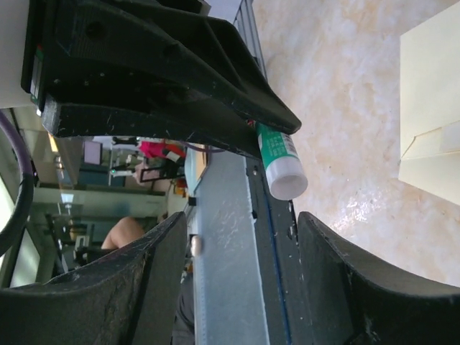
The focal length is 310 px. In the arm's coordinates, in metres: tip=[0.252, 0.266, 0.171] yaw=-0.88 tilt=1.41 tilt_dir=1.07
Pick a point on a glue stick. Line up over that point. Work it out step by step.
Glue stick: pixel (287, 181)
Going straight down, the gripper lands at: (458, 231)
Gap right in the picture ≈ 0.008 m, ignoring height (the point only appears left of the landing spot because of the viewpoint)
Gap up in the picture ≈ 0.018 m
Picture right, in the arm's axes = (cos(yaw), sin(yaw)) = (cos(-0.88), sin(-0.88)) = (0.637, -0.771)
Picture up, in the arm's axes = (-sin(yaw), cos(yaw)) = (0.771, 0.637)
Move = gap right · picture right + gap up · picture up = 0.008 · (0.637, -0.771) + 0.018 · (0.771, 0.637) = (0.019, 0.005) m
New position = tip + move = (0.252, 0.266) + (0.019, 0.005) = (0.271, 0.271) m
Length of the move = √(0.019² + 0.005²) = 0.01965 m
Already lined up (within 0.02 m)? 0.01965 < 0.02, so yes
